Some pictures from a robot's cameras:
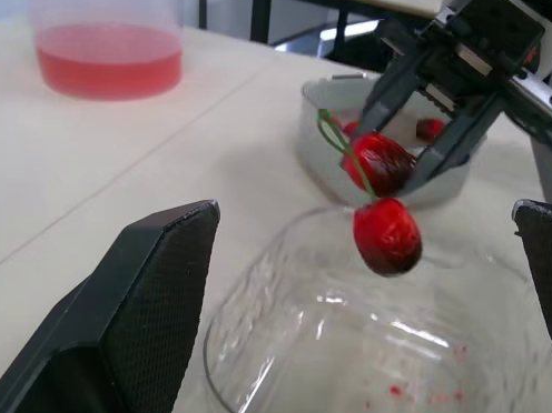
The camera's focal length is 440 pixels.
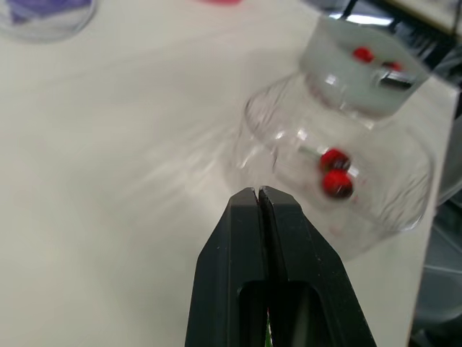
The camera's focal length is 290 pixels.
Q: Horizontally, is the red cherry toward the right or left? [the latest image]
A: Right
